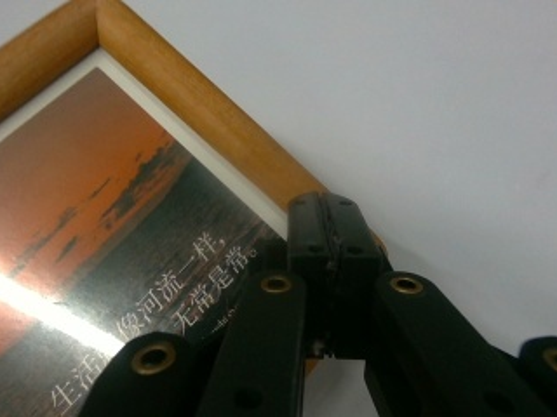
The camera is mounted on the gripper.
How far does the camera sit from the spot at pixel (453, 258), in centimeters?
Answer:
~14.1 cm.
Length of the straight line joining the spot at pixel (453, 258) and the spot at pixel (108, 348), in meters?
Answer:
~0.118 m.
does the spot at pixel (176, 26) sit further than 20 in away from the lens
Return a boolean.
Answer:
False
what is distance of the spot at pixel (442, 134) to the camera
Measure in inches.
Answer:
~6.8 in.
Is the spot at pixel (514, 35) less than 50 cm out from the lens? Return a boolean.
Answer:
True
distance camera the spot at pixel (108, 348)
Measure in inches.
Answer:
~3.4 in.
